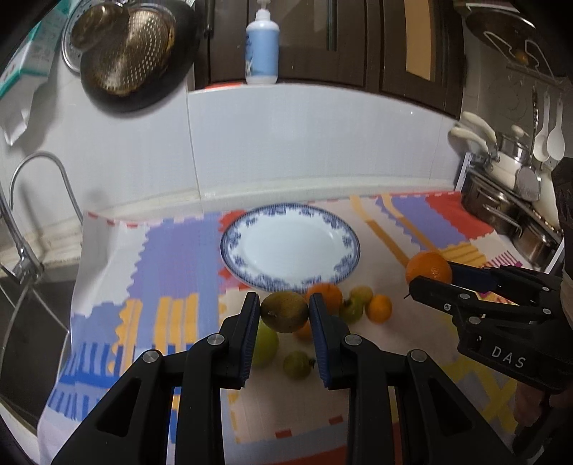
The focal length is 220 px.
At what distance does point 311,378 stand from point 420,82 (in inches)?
26.98

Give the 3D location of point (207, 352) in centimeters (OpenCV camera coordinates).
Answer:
(-2.6, 3.7, 6.5)

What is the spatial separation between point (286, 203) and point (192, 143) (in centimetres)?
21.8

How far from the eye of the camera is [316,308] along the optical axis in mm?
101

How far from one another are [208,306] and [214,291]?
26 mm

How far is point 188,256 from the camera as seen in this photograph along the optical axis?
1.087 feet

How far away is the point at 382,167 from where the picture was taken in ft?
1.494

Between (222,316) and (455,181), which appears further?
(455,181)

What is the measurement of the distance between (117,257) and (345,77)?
0.593m

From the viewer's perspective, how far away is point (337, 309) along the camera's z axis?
0.773 feet

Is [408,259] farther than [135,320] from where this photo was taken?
Yes

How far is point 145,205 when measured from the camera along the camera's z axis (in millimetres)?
376

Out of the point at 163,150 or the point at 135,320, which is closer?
the point at 135,320

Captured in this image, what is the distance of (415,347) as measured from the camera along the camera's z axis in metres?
0.206

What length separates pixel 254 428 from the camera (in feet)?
0.482

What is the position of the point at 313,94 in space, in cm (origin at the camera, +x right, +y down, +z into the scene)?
(5.3, -26.8, 32.9)

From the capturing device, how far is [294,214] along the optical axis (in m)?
0.419

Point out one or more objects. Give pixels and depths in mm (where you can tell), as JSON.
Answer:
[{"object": "round brownish-green fruit", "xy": [284, 311], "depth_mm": 111}, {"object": "white-and-blue pump bottle", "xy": [262, 54], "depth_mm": 270}, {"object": "curved chrome tap", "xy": [66, 179]}]
